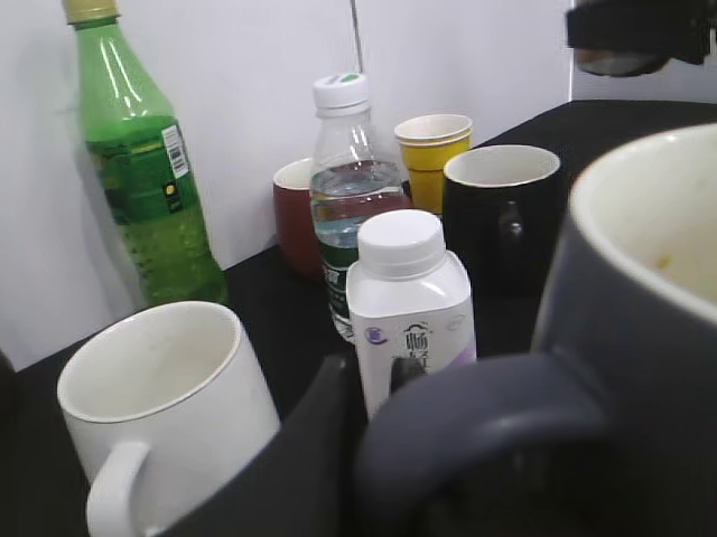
Distance, the spot at (236,237) to the spot at (105,72)? Measure in cm. Leave out the unit. 18.3
Depth to the spot at (249,93), please. Measure in cm. Leave out the unit. 46.3
How far off is the spot at (152,94) from the spot at (90,81)? Measure in cm. Leave out the unit. 3.6
So how far away from us is the spot at (152,94) in this picture? Measure in cm. Leave out the unit. 35.3
Give an estimate of the distance between the spot at (249,93) and the spot at (448,68). Measure in cm. Leave out the unit. 26.2
Tell me the distance between the camera and the spot at (105,72). Measure in cm. Leave out the unit. 33.8
i need the depth for the spot at (576,140)
Measure in cm. Leave out the unit. 64.8
